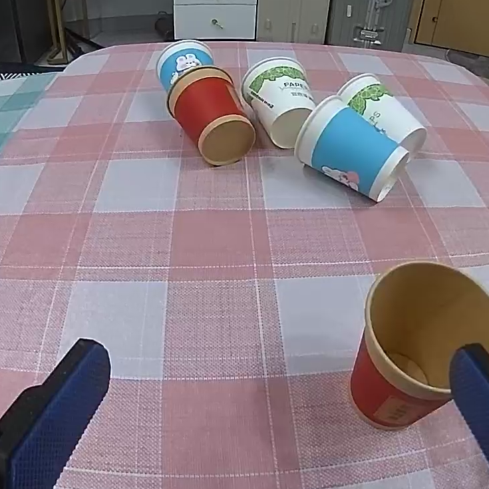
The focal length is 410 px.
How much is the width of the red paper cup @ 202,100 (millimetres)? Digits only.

57

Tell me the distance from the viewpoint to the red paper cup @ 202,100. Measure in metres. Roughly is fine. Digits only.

0.36

